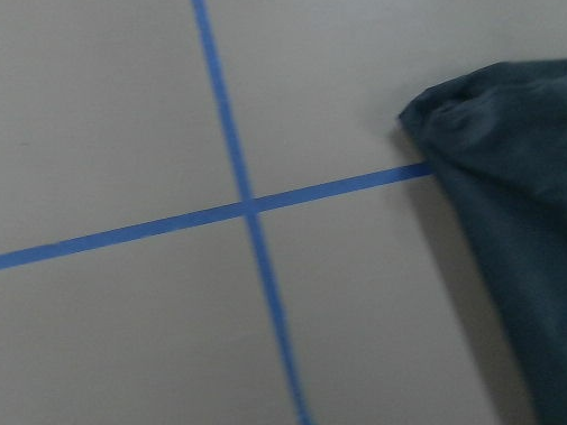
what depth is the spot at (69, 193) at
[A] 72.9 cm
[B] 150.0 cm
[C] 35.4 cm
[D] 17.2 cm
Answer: C
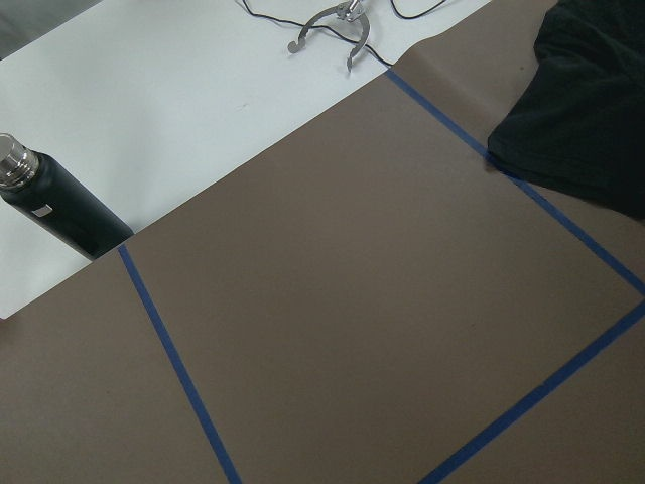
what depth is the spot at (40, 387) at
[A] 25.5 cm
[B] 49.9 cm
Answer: B
